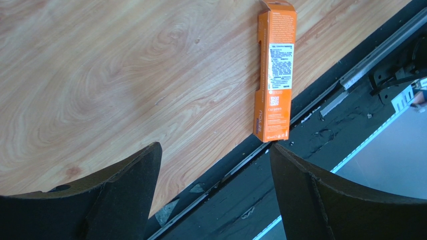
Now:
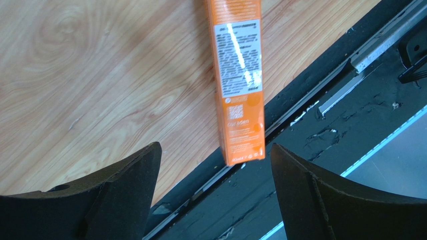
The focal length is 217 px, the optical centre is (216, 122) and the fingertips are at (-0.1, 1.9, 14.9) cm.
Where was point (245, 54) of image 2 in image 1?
[284, 63]
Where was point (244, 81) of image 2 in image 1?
[282, 80]
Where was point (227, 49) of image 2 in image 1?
[274, 58]
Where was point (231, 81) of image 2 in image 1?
[274, 79]
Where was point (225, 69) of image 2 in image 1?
[271, 71]
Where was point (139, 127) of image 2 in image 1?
[201, 109]
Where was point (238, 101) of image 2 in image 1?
[276, 93]
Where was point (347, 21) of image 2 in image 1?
[338, 55]
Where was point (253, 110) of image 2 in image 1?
[285, 101]
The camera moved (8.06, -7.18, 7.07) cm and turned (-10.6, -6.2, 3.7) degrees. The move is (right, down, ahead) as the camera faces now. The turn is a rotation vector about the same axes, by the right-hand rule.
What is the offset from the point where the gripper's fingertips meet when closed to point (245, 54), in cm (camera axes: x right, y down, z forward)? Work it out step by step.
Match in image 1: (284, 63)
Lens distortion: small
Without the rotation = (284, 63) rotated by (10.6, 6.2, -3.7) degrees = (311, 8)
Disparity in x = 311 − 245 = 66 px
Pixels from centre = 311 − 216 = 95 px
Depth = (focal length × move right − pixels from centre × move ahead) / disparity = (217 × 8.06 − 95 × 7.07) / 66 = (1749.02 − 671.65) / 66 = 1077.37 / 66 = 16.3 cm
Right of the camera = (x − centre x) × depth / focal length = (245 − 216) × 16.3 / 217 = 2.2 cm
Down from the camera = (y − centre y) × depth / focal length = (54 − 122) × 16.3 / 217 = -5.1 cm
Offset = (right, down, depth) − fingertips = (2.2, -5.1, 16.3) − (-0.1, 1.9, 14.9) = (2.3, -7.0, 1.4) cm
If I closed now, would that point be between the fingertips? no
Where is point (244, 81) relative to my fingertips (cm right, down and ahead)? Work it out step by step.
Match in image 1: (282, 80)
Lens distortion: small
Without the rotation = (282, 80) rotated by (10.6, 6.2, -3.7) degrees = (309, 28)
Disparity in x = 309 − 244 = 65 px
Pixels from centre = 309 − 216 = 93 px
Depth = (focal length × move right − pixels from centre × move ahead) / disparity = (217 × 8.06 − 93 × 7.07) / 65 = (1749.02 − 657.51) / 65 = 1091.51 / 65 = 16.8 cm
Right of the camera = (x − centre x) × depth / focal length = (244 − 216) × 16.8 / 217 = 2.2 cm
Down from the camera = (y − centre y) × depth / focal length = (81 − 122) × 16.8 / 217 = -3.2 cm
Offset = (right, down, depth) − fingertips = (2.2, -3.2, 16.8) − (-0.1, 1.9, 14.9) = (2.3, -5.1, 1.9) cm
If I closed now, would that point be between the fingertips? no
